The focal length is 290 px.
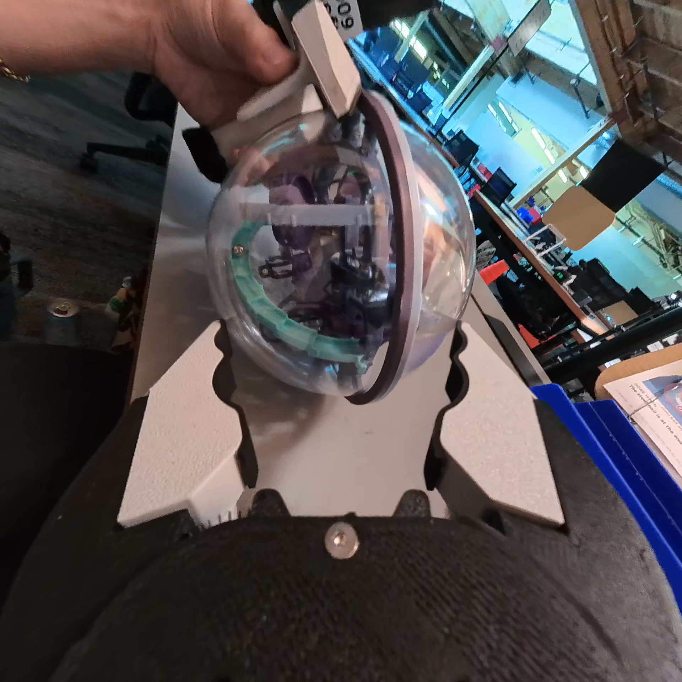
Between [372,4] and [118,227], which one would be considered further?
[118,227]

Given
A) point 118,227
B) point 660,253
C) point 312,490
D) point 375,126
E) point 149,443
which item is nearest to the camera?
point 149,443

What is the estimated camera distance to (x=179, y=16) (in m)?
0.159

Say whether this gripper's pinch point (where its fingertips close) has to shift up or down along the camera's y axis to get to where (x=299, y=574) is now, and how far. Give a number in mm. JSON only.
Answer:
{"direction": "down", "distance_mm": 52}

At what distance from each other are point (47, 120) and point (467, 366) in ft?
6.007

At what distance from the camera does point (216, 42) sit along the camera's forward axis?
0.160 metres

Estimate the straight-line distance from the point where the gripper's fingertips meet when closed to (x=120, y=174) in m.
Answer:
1.568

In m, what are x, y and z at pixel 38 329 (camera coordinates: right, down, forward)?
(-0.778, -0.030, 0.737)

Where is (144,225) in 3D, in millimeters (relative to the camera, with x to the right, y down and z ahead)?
(-777, -456, 1131)

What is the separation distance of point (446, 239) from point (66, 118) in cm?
184.9

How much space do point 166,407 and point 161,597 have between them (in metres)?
0.047

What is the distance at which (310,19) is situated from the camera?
0.121 meters

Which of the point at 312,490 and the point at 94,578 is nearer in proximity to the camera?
the point at 94,578

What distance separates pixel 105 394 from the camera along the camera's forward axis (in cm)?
20.1

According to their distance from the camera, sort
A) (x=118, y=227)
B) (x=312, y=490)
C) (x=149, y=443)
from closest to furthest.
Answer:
(x=149, y=443) < (x=312, y=490) < (x=118, y=227)

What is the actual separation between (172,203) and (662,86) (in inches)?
307.91

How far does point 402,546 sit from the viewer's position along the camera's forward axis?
0.049m

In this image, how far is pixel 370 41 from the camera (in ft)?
15.533

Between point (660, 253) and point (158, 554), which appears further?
point (660, 253)

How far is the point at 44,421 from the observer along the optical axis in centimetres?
17.0

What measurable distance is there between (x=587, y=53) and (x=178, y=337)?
7359 millimetres

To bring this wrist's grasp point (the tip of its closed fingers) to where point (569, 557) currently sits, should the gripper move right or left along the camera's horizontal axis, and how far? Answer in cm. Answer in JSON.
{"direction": "right", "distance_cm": 4.1}

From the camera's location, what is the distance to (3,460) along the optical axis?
150 mm

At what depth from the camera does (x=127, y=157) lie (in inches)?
45.80

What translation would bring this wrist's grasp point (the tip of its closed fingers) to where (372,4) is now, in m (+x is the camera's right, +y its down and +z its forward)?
(0.021, -0.210, 0.038)

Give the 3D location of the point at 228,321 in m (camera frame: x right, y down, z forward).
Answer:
(-0.053, -0.009, 0.134)

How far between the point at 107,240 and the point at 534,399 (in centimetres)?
131.6
